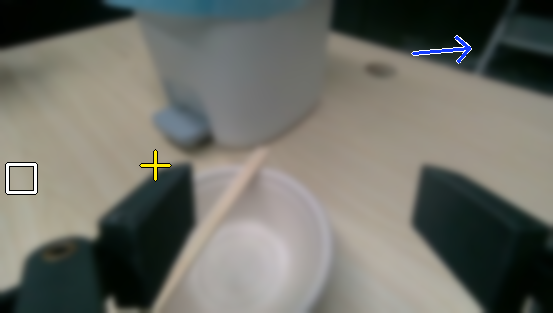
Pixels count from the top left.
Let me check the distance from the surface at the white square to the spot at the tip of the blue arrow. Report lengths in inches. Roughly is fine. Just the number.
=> 98
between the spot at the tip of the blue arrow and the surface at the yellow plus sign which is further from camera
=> spot at the tip of the blue arrow
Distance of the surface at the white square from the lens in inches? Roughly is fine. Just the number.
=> 11
